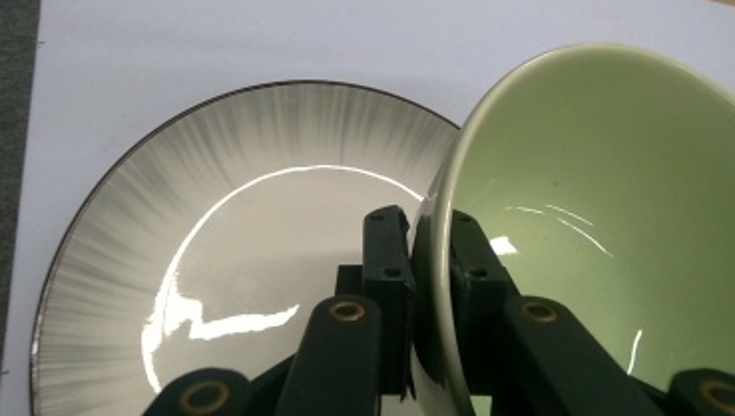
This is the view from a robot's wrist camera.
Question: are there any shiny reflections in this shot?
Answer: yes, there are bright glare spots on the glossy dishes.

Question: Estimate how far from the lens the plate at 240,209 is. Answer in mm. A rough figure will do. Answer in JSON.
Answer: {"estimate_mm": 162}

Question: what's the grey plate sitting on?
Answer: a white surface

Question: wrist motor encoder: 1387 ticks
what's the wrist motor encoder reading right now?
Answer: the wrist motor encoder reads 1387 ticks.

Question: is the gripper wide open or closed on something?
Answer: closed on the bowl's rim

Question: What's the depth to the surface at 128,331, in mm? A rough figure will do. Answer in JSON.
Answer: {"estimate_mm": 129}

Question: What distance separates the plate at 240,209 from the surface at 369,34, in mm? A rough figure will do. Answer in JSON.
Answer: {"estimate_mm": 126}

